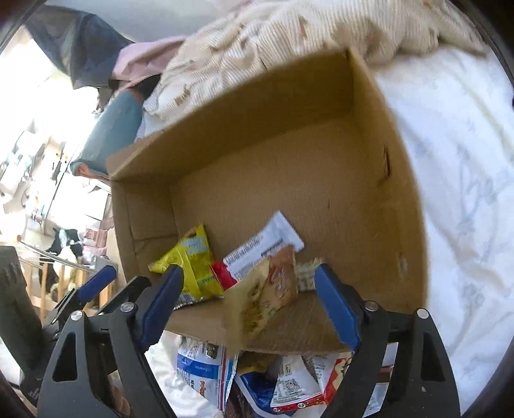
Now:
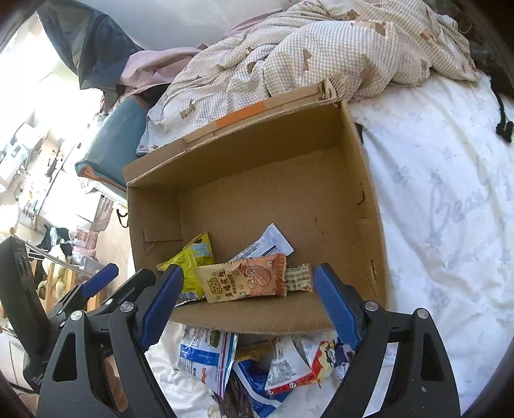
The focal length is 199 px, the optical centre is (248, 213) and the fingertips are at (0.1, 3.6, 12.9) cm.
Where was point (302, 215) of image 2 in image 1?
[313, 200]
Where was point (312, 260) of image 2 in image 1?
[325, 255]
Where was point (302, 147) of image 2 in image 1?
[307, 115]
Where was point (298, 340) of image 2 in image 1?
[308, 358]
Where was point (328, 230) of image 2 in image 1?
[344, 217]
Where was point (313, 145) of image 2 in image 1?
[321, 112]
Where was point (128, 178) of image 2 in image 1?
[112, 170]
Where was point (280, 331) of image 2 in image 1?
[286, 350]
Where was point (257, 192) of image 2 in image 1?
[258, 174]
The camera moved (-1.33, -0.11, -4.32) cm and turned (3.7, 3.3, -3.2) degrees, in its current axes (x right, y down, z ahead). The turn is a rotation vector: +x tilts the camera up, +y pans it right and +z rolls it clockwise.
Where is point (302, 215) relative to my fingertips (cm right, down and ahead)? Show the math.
Match in image 1: (313, 200)
Lens distortion: small
Without the rotation = (313, 200) rotated by (-3.7, -3.3, 3.2) degrees = (301, 216)
Shift in x = 301 - 302 = -1 px, too small to triangulate
Depth by eye ≈ 23.9 cm
Right of the camera ≈ 6.7 cm
Down from the camera ≈ 0.3 cm
Offset = (right, down, depth) - fingertips = (6.7, 0.3, 23.9) - (0.1, 3.6, 12.9) = (6.6, -3.3, 11.0) cm
Would closing now pinch that exact spot? no
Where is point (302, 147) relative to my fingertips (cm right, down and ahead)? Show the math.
Match in image 1: (307, 115)
Lens distortion: too large to triangulate
Depth by eye ≈ 22.0 cm
Right of the camera ≈ 6.3 cm
Down from the camera ≈ -7.8 cm
Offset = (right, down, depth) - fingertips = (6.3, -7.8, 22.0) - (0.1, 3.6, 12.9) = (6.2, -11.4, 9.1) cm
Would closing now pinch that exact spot? no
